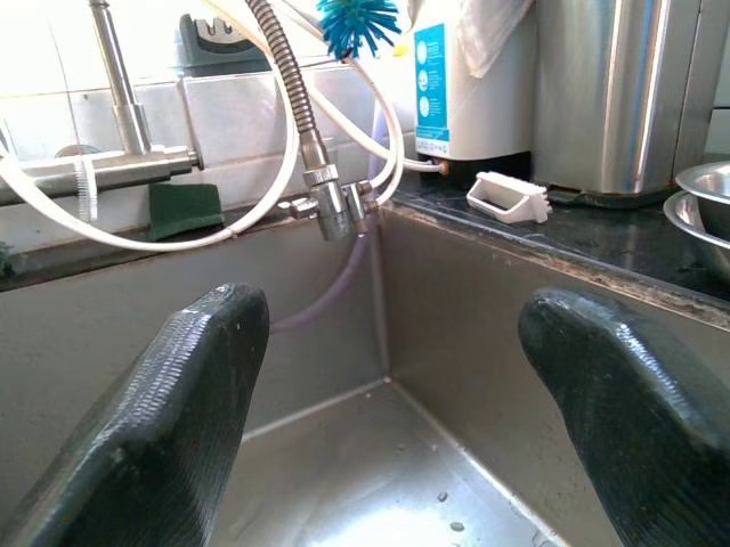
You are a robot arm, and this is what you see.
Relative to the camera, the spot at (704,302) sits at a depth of 205 millimeters.
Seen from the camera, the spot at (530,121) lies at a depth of 404 millimeters.
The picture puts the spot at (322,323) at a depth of 468 millimeters.
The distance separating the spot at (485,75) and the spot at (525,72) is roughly 37 millimeters.
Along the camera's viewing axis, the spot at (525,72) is 389 millimeters out.
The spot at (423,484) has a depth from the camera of 402 millimeters.
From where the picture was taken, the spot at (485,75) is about 382 millimeters away.
